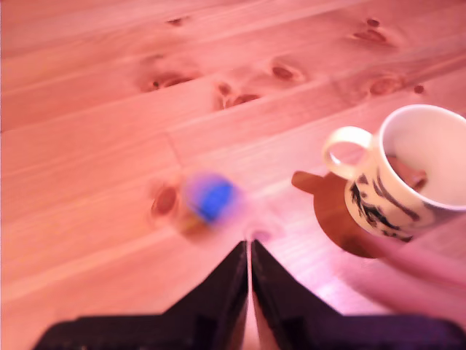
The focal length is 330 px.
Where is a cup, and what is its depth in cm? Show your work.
Pixel: (375, 200)
Endpoints: (387, 117), (425, 231)
Size in pixels = √((425 - 387)² + (231 - 117)²) = 120 px
True size ≈ 8.7 cm
Depth = focal length · true size / size in pixels = 330 · 8.7 / 120 = 23.9 cm
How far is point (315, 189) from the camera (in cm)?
29.4
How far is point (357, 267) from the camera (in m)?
0.265
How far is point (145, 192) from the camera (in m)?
0.280
